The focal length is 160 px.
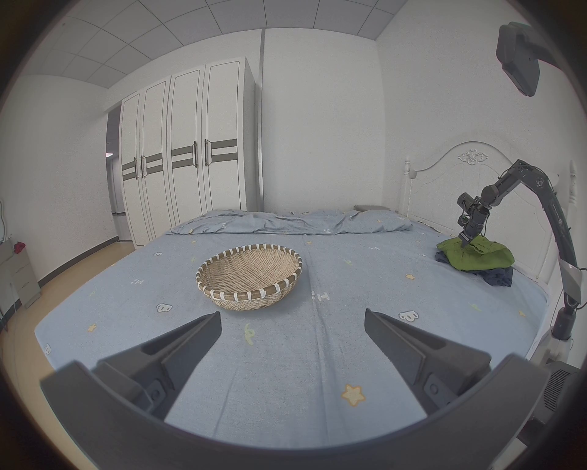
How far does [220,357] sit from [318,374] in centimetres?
17.1

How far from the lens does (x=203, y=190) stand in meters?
1.30

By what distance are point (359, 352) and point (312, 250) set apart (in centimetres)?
46.5

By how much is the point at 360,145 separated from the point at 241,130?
1.37m

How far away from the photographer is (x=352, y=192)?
6.119ft

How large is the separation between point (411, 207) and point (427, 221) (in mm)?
247

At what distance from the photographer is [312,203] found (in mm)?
1891

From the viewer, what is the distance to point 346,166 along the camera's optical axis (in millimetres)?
1766

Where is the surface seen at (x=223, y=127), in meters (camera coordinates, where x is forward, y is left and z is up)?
(1.131, 0.607, 0.929)

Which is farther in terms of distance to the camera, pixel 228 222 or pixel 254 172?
pixel 254 172

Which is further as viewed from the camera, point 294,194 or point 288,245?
point 294,194

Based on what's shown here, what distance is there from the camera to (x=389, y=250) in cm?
65.6

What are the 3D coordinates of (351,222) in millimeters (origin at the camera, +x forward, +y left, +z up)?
(932, -347, 83)

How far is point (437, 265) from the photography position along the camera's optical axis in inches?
19.86

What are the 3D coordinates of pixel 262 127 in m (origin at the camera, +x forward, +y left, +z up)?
(1.580, 0.361, 1.235)

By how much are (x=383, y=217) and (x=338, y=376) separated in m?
1.03

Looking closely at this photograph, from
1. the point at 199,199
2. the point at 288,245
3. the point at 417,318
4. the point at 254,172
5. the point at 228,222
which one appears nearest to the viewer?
the point at 417,318

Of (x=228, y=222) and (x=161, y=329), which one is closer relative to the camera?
(x=161, y=329)

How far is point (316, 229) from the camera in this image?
0.89 m

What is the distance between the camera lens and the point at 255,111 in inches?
58.97

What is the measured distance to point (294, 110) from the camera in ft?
5.01

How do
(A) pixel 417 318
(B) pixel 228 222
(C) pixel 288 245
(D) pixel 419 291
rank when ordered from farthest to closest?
(B) pixel 228 222 > (C) pixel 288 245 > (D) pixel 419 291 > (A) pixel 417 318

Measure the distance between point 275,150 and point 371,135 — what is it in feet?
3.92
